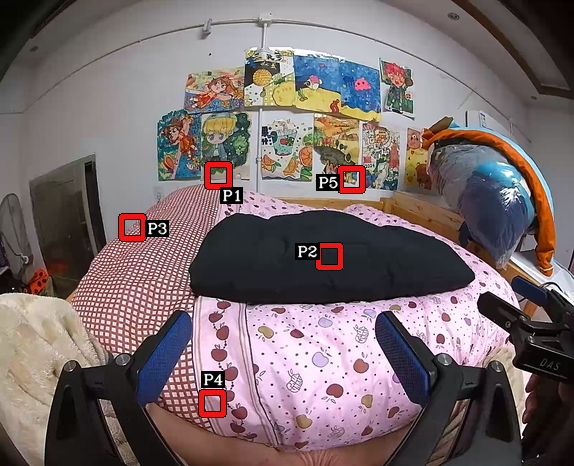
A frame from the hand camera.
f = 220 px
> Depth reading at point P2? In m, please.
Roughly 0.313 m from the viewpoint.
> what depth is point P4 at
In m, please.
The camera is 0.191 m from point P4.
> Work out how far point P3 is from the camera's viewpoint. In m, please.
0.508 m.
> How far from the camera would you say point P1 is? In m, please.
It's roughly 1.056 m from the lens.
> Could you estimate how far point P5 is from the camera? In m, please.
1.139 m from the camera.
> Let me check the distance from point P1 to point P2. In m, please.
Estimated: 0.928 m.
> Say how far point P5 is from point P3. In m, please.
It's about 1.061 m.
